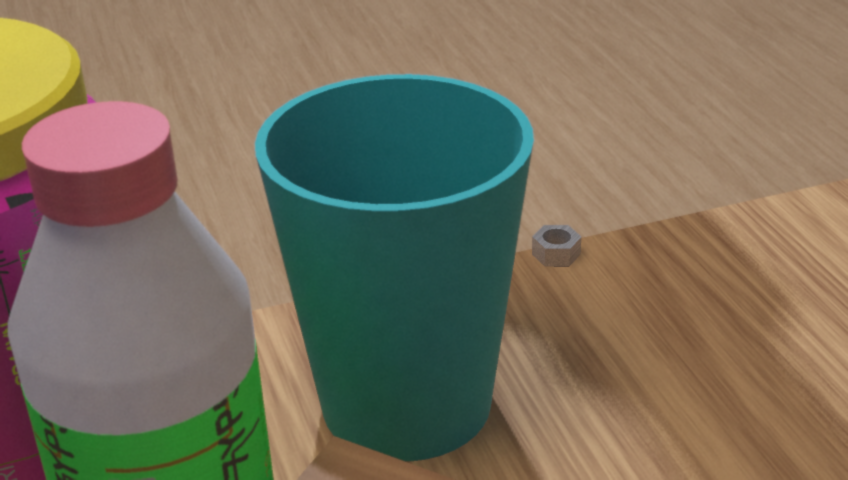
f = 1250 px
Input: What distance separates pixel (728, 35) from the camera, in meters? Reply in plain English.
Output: Looks like 2.212 m.
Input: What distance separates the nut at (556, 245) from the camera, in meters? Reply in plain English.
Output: Looks like 0.464 m.
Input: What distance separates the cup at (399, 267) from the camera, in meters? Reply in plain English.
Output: Looks like 0.332 m.
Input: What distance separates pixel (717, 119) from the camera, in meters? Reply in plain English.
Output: Looks like 1.955 m.
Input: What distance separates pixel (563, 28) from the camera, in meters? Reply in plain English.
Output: Looks like 2.255 m.
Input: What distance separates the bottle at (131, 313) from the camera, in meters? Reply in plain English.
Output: Looks like 0.260 m.
